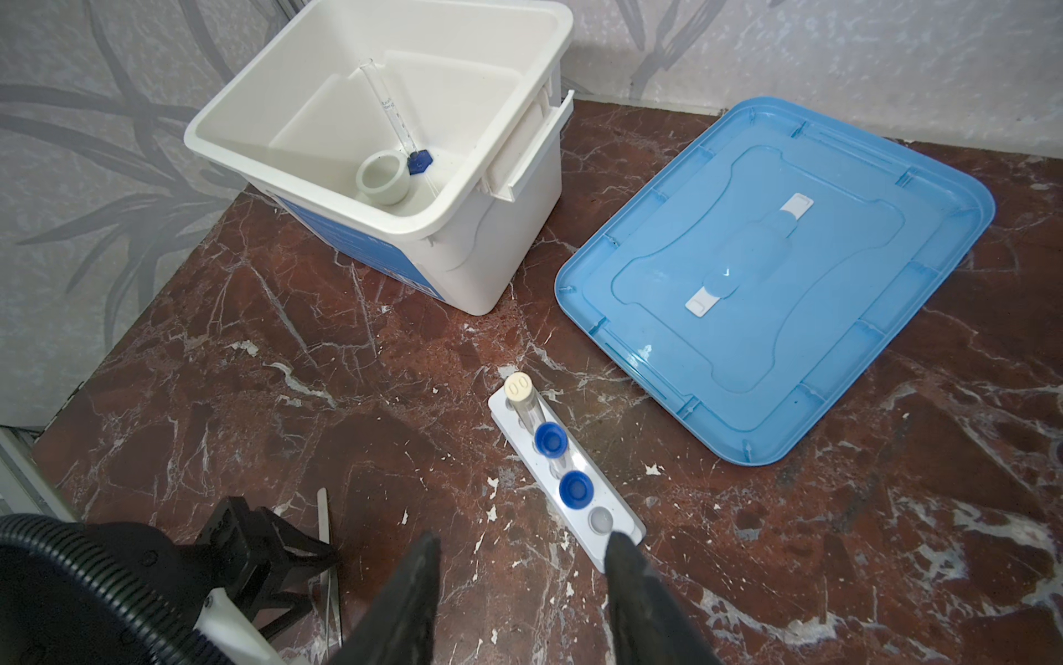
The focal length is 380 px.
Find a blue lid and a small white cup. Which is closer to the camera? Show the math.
Blue lid: at (762, 269), depth ≈ 35.6 cm
Small white cup: at (382, 178), depth ≈ 49.9 cm
Comparison: 35.6 < 49.9
Closer to the camera: blue lid
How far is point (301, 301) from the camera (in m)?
0.481
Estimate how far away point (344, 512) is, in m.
0.359
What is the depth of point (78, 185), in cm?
51.0
